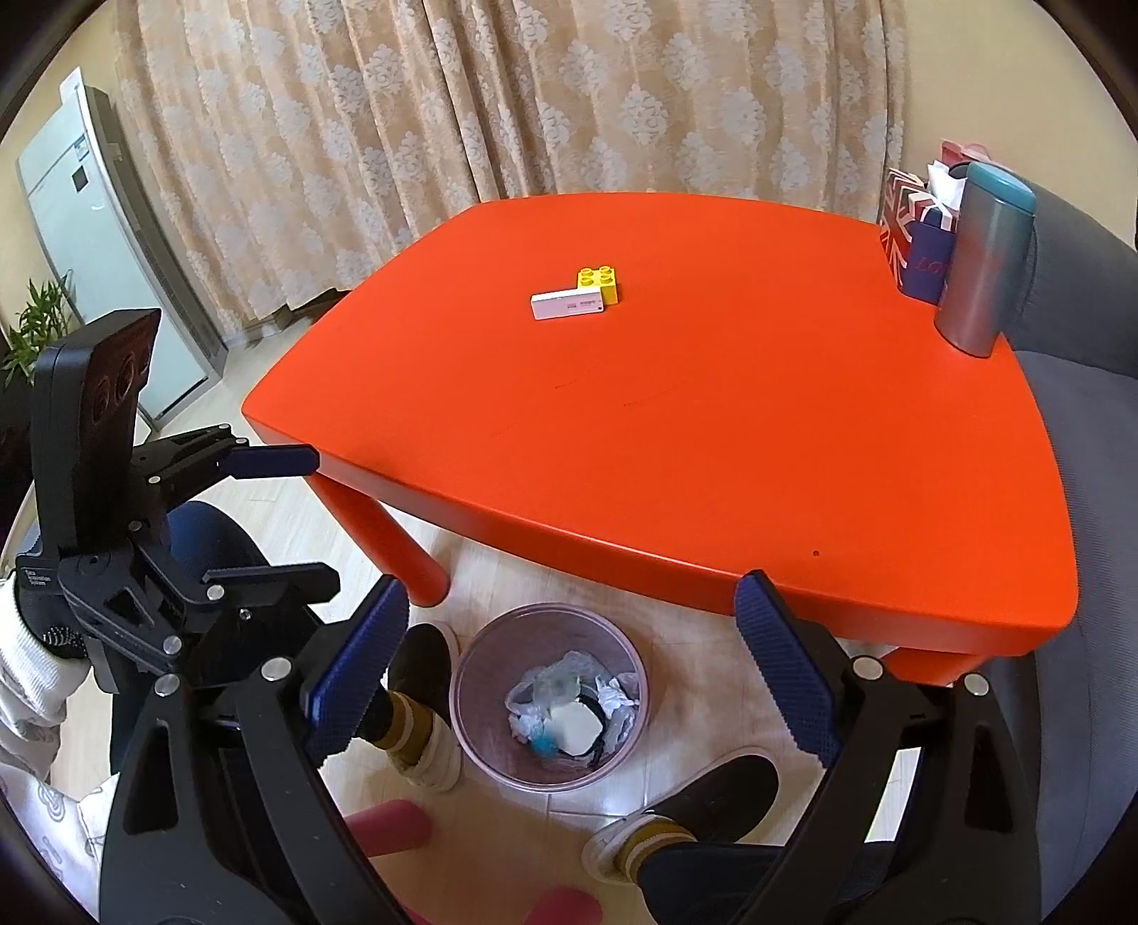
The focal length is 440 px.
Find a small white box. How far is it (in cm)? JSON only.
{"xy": [582, 300], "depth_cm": 33.4}
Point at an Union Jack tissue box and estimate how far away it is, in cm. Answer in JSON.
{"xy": [915, 255], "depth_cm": 26.9}
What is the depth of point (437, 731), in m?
0.50
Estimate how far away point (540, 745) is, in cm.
48.9
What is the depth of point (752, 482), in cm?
21.4
